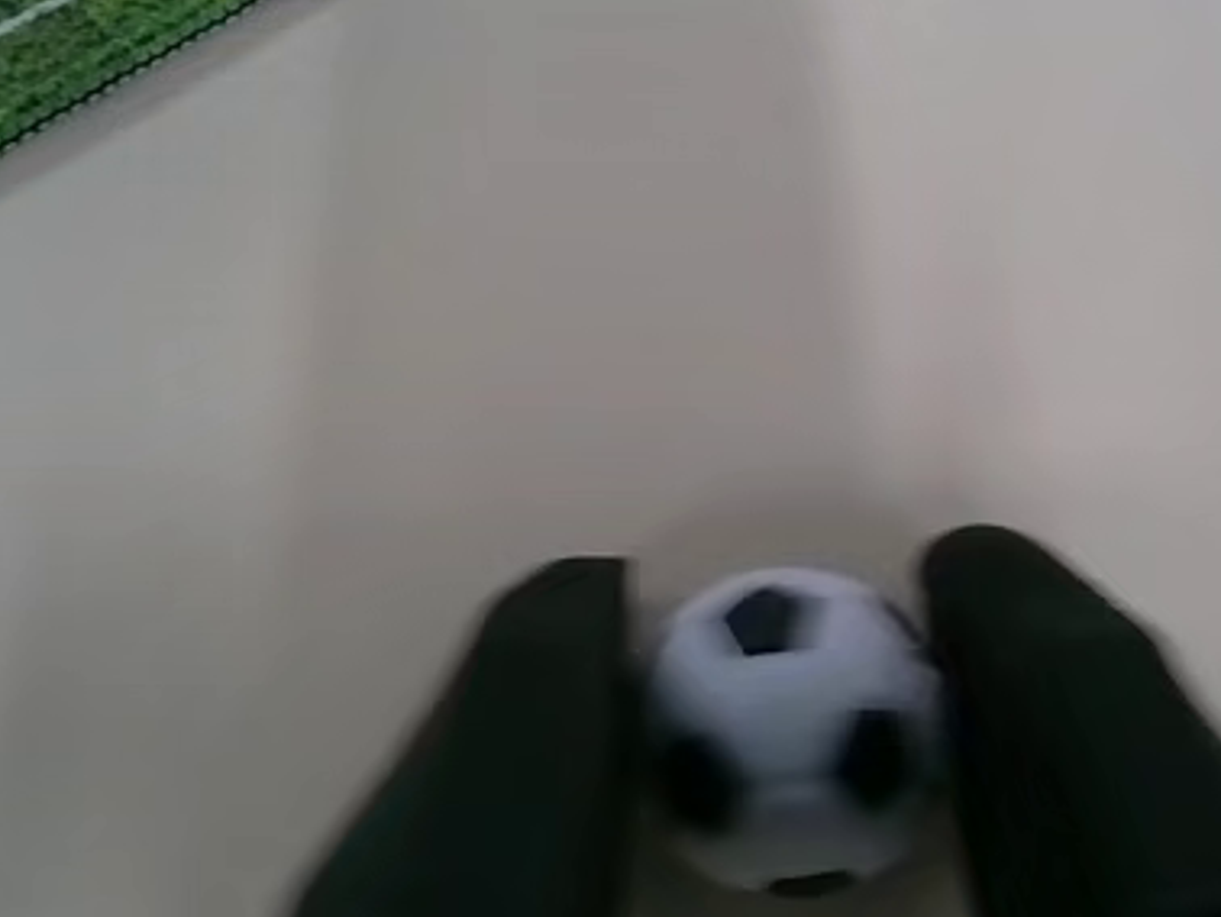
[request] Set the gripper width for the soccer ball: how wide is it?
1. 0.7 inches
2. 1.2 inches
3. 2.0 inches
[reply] 1
